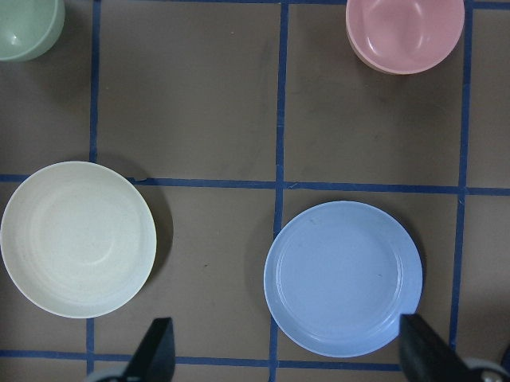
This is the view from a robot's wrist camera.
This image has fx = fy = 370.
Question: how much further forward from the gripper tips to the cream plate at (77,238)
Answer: 32.8 centimetres.

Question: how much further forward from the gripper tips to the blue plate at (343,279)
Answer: 32.2 centimetres.

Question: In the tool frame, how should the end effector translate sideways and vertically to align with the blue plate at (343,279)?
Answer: 10.2 centimetres right, 9.6 centimetres down.

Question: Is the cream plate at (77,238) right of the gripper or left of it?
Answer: Left.

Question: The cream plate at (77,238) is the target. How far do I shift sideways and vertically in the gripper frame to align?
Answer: 25.0 centimetres left, 4.2 centimetres down.

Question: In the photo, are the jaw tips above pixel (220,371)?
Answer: Yes.

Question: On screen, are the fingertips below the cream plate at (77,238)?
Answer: Yes.

